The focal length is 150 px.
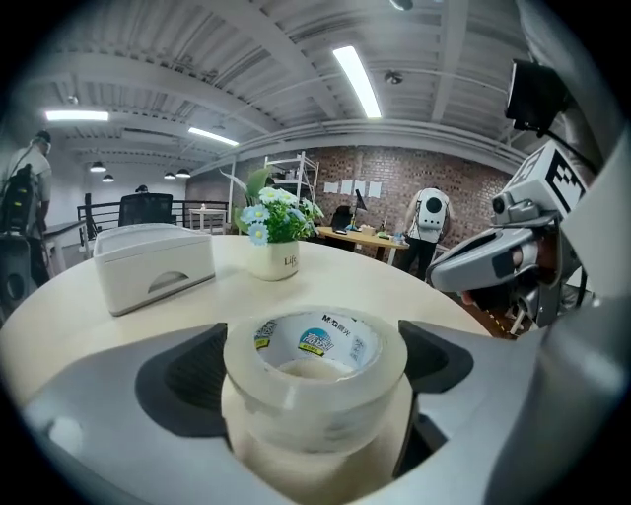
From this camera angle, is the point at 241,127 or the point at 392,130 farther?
the point at 241,127

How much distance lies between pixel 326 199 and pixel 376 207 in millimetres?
994

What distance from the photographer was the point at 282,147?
3.104 m

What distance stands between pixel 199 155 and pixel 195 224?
2688 mm

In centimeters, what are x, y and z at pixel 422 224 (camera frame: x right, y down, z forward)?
(125.3, -32.5, 151.0)

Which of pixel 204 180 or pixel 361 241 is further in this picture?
pixel 204 180

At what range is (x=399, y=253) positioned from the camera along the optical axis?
2023 millimetres

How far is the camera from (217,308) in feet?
0.592

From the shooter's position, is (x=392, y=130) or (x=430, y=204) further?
(x=392, y=130)

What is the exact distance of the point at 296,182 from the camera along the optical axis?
255.6 centimetres

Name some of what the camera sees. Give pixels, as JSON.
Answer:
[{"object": "white box", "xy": [153, 265]}]

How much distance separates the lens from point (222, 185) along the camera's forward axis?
13.194ft

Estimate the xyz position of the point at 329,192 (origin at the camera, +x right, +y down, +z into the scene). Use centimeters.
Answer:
(28.9, -120.3, 288.5)

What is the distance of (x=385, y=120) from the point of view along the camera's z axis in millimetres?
1781

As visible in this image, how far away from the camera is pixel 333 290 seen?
0.943 feet

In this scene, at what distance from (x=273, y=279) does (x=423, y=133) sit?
3045 millimetres

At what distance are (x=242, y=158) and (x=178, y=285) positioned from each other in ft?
16.258

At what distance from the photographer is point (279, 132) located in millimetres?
2611
